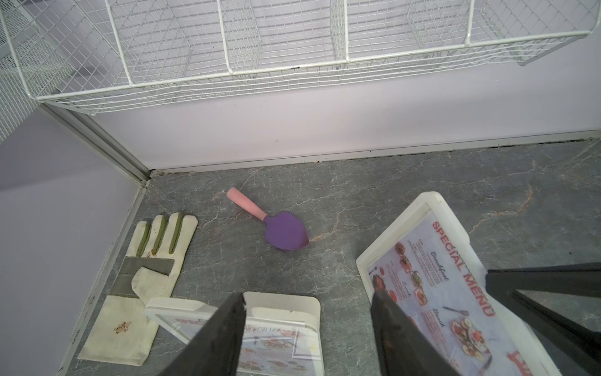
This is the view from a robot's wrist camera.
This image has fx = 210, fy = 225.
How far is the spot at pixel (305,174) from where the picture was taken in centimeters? about 51.9 centimeters
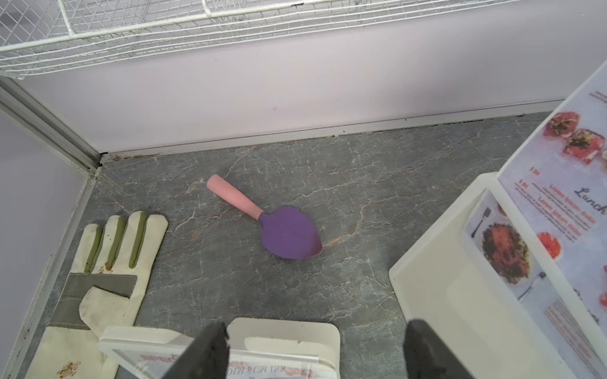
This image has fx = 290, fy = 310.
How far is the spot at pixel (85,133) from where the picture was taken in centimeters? about 58.0 centimeters
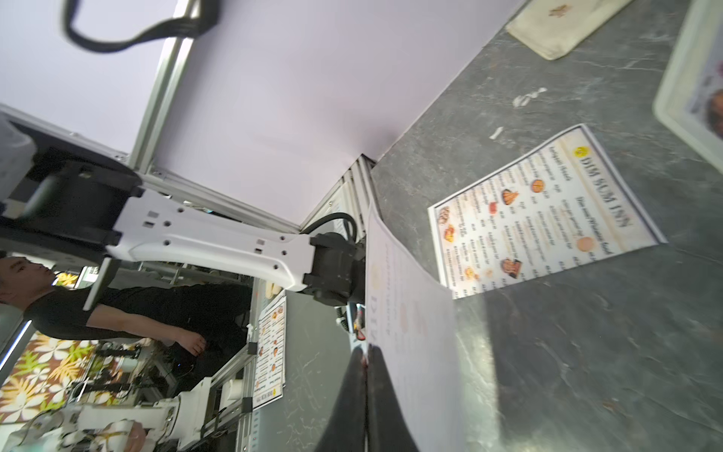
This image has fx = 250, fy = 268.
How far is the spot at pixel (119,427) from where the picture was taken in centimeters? about 52.5 centimeters
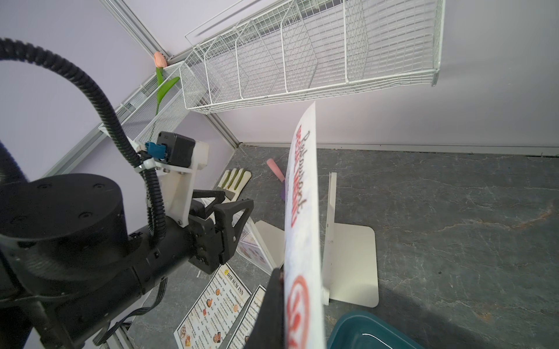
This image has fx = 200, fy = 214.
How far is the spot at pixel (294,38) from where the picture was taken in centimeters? about 43.9 centimeters
